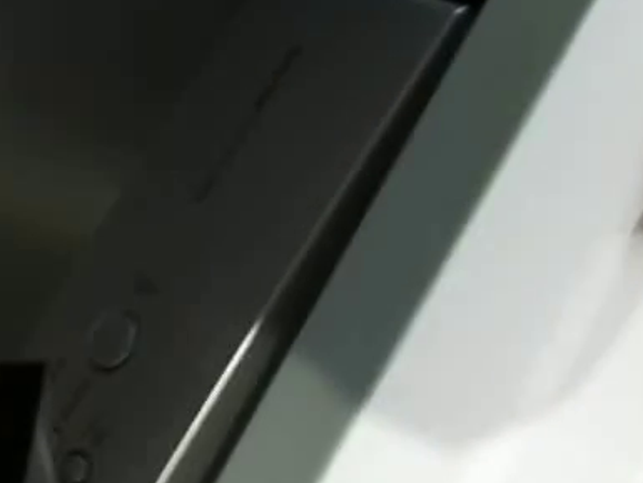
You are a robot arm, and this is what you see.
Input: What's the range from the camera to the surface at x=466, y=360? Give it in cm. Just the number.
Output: 35.5
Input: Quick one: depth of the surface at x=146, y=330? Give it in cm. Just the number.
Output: 39.5
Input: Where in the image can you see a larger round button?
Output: x=112, y=340
